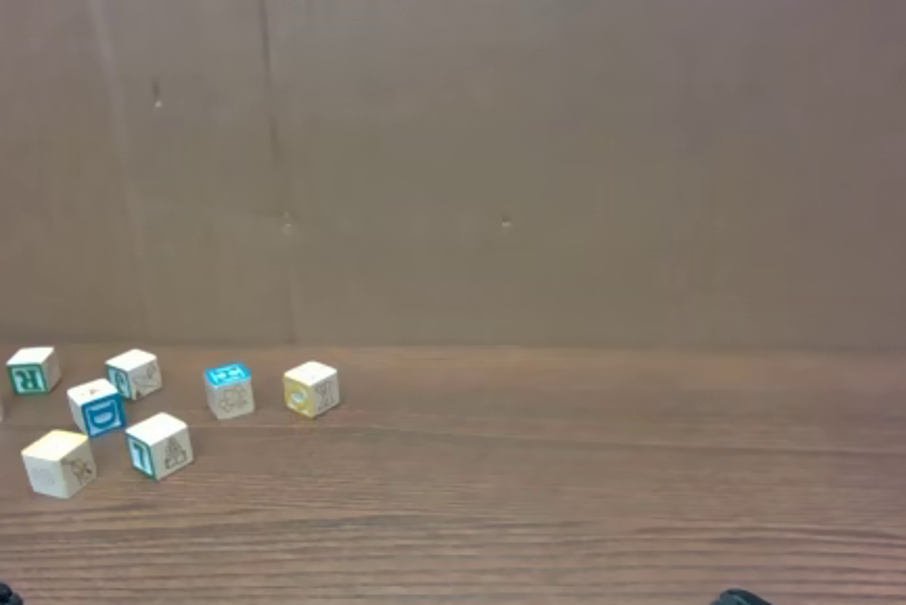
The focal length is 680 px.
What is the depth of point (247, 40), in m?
0.55
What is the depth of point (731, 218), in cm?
56.0
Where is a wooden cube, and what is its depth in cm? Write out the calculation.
Pixel: (57, 459)
Edges: (50, 434), (70, 495)
Span in the image = √((70 - 50)² + (495 - 434)²) = 64 px
Physical span ≈ 4.3 cm
Depth = focal length × physical span / span in the image = 680 × 4.3 / 64 = 45.7 cm
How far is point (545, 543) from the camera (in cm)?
38.5
